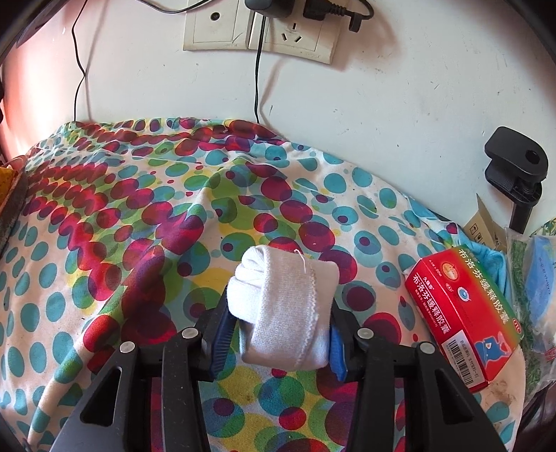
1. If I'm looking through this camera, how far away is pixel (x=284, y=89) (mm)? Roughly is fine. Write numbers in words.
Two hundred one millimetres.
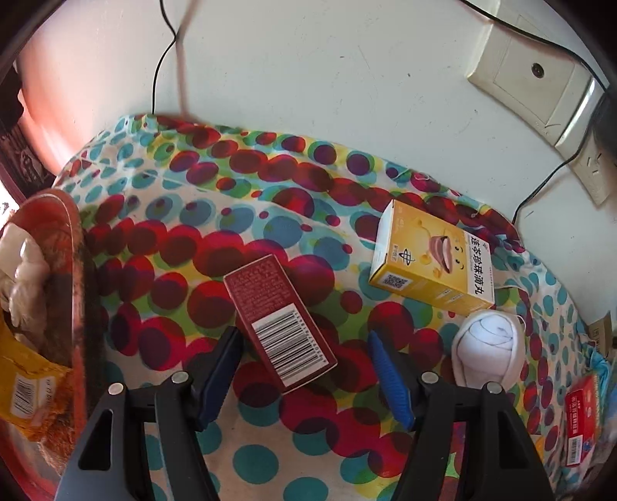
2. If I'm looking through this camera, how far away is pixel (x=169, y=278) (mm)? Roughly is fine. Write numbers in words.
One hundred thirty-five millimetres.
